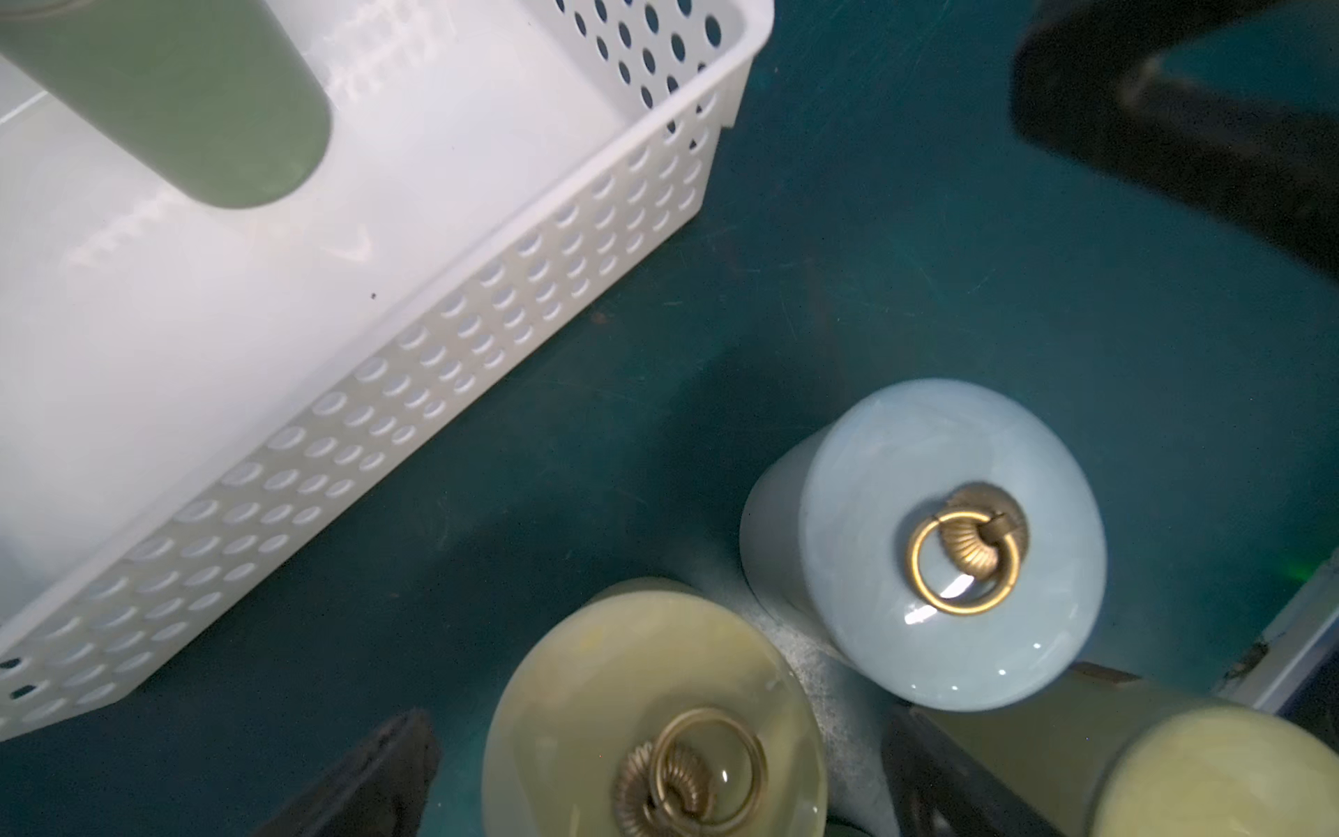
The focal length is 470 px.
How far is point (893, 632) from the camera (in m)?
0.112
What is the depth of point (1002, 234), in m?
0.224
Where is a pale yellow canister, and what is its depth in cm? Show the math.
Location: (637, 681)
Edges: (496, 708), (812, 708)
Size in pixels = 812 - 496 = 316 px
Actual size ≈ 7.2 cm
Distance = focal length × actual size / size in pixels = 470 × 7.2 / 316 = 10.7 cm
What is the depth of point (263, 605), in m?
0.188
